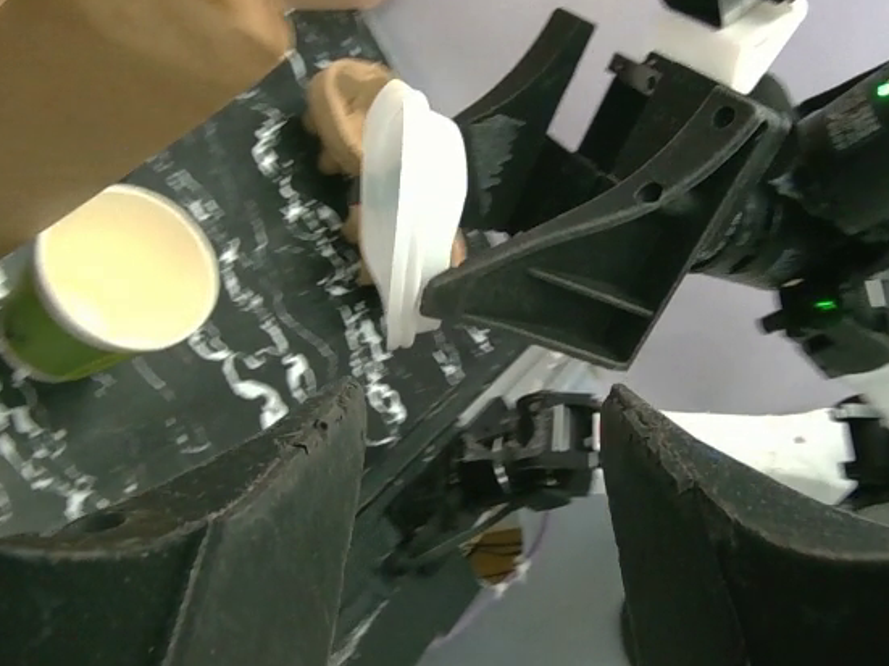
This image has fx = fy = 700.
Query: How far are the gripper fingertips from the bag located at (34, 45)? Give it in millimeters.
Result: 144
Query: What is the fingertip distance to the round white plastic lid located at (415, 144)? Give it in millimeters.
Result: 97
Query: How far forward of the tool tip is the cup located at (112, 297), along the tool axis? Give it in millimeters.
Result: 139
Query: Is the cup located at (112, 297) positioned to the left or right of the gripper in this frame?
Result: left
